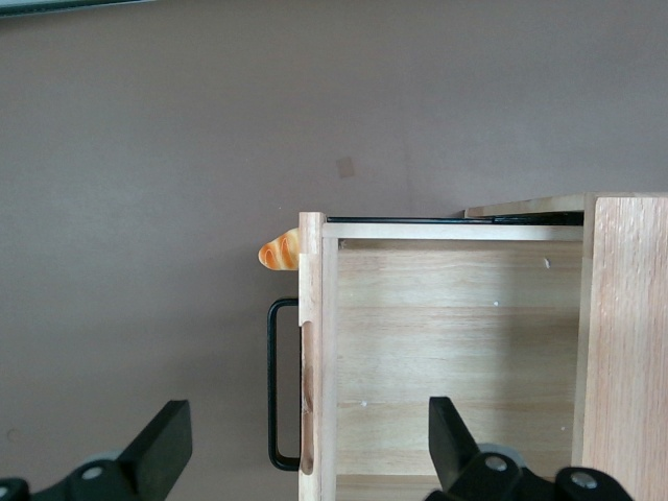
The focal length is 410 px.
For alignment with the handle at x=286, y=463, how should the TCP move across and up or down in its own frame? Use mm.
Answer: left by 35 mm and down by 181 mm
How far does the hand need to go straight ahead to be even with the handle at x=286, y=463? Use mm.
Answer: 195 mm
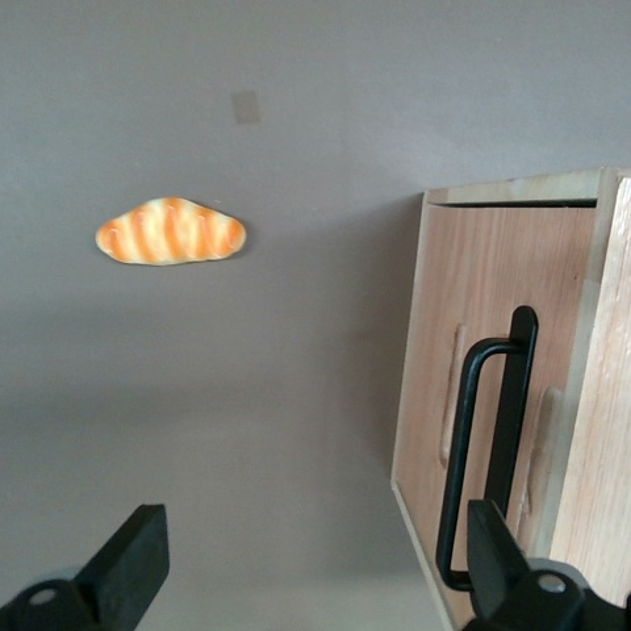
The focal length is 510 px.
For alignment with the handle at x=519, y=349, how should the TCP move across and up or down in its own frame? Use mm.
Answer: right by 109 mm and up by 15 mm
How far does the hand need to go straight ahead to be even with the handle at x=519, y=349? Use mm.
Answer: 134 mm
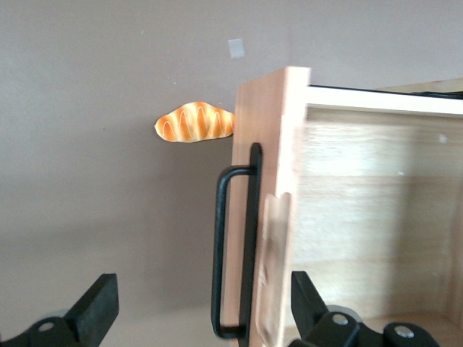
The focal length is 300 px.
For alignment with the handle at x=233, y=332, how should the TCP move across and up or down in its own frame? Use mm.
Answer: right by 21 mm and down by 118 mm
How far does the hand need to go straight ahead to be even with the drawer at x=361, y=206? Use mm.
Answer: 182 mm
